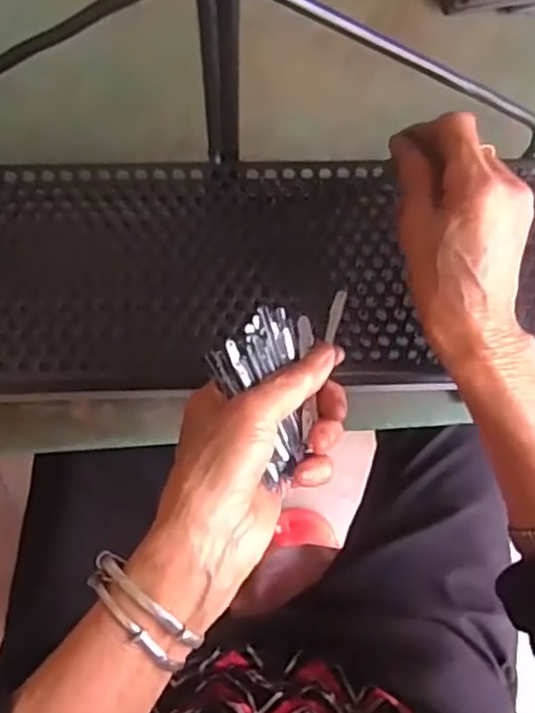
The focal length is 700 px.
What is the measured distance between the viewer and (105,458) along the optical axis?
1.864 ft

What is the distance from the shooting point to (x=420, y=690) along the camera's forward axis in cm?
47.8

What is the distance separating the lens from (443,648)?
49.9cm

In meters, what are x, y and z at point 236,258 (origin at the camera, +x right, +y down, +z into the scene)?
(-0.020, -0.062, 0.449)

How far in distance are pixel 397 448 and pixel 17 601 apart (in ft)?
1.08

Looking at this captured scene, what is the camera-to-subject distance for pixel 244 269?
44.6 cm

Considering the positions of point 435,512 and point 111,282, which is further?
point 435,512

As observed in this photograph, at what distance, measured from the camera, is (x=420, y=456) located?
0.58 m

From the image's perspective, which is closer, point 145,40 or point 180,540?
point 180,540

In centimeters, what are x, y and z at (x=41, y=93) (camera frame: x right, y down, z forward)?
(-17.0, -19.8, 53.1)

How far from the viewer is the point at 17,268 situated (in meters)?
0.45

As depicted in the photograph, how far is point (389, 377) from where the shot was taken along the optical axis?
0.45m

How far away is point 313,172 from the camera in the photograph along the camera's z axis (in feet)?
1.51

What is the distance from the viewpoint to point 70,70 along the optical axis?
0.53m

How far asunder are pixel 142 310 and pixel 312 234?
0.12 meters

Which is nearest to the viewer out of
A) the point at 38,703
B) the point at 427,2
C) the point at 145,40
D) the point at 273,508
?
the point at 38,703

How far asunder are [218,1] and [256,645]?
1.292 feet

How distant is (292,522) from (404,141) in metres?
0.72

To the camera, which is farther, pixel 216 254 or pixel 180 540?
pixel 216 254

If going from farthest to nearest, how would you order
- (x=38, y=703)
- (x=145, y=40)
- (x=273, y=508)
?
1. (x=145, y=40)
2. (x=273, y=508)
3. (x=38, y=703)

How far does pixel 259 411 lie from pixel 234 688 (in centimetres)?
19.0

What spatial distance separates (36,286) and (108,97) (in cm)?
18.1

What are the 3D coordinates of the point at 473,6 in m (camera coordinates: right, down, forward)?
(0.162, -0.274, 0.557)
